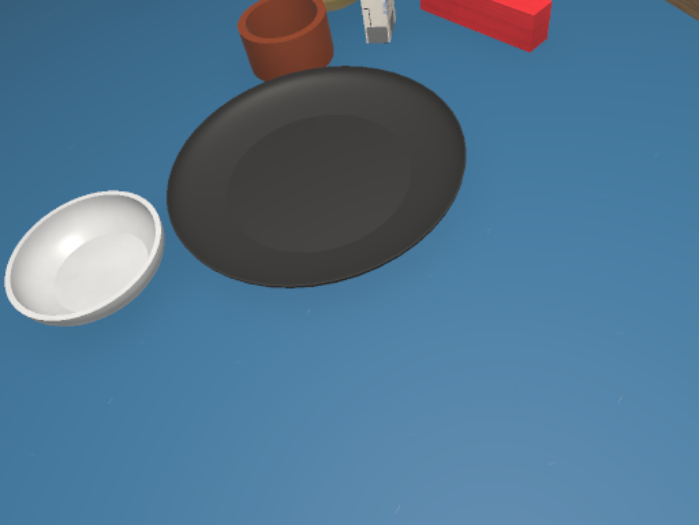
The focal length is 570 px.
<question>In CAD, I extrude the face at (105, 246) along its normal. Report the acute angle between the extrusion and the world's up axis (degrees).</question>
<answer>0</answer>
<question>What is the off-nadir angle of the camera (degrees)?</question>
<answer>37</answer>
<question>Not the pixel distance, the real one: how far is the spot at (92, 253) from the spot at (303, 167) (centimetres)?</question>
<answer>20</answer>
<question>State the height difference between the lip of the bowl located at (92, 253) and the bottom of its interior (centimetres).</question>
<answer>3</answer>
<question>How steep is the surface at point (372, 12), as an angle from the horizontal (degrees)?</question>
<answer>90</answer>
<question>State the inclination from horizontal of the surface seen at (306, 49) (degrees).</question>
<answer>90</answer>
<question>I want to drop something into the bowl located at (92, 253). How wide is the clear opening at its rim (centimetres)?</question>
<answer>12</answer>
